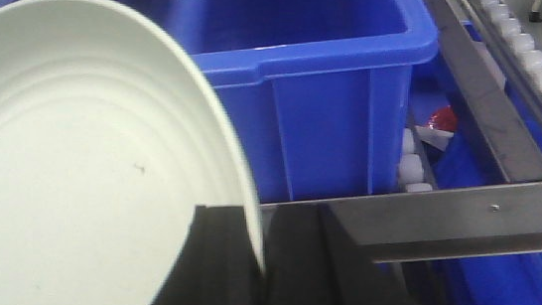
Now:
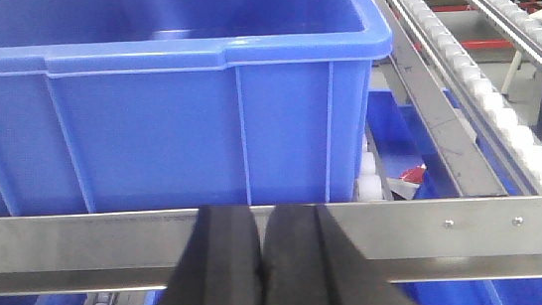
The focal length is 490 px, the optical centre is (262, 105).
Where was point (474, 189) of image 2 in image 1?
[521, 172]
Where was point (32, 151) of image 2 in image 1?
hidden
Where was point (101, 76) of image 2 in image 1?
hidden
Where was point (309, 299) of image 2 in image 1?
on the gripper
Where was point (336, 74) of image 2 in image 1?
[377, 78]
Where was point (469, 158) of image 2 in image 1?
[513, 136]
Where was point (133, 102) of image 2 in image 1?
hidden
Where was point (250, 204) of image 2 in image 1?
[291, 199]
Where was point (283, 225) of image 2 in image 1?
on the gripper
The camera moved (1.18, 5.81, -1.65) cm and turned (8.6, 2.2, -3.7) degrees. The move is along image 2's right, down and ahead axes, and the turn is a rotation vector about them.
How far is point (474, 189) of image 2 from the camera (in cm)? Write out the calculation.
Same point in image 1: (521, 172)
Lens distortion: small
Corrected for the turn = (521, 172) rotated by (-8.6, -2.2, 3.7) degrees = (499, 263)
Shift in y = 263 - 189 = 74 px
Pixels from centre = 263 - 105 = 158 px
Depth = (focal length * move down - pixels from centre * move ahead) / shift = (490 * 5.81 - 158 * (-1.65)) / 74 = (2846.9 - (-260.7)) / 74 = 3107.6 / 74 = 42.0 cm
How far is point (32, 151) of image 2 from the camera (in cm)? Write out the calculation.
Same point in image 1: hidden, so can't triangulate
Estimated depth ≈ 38.4 cm
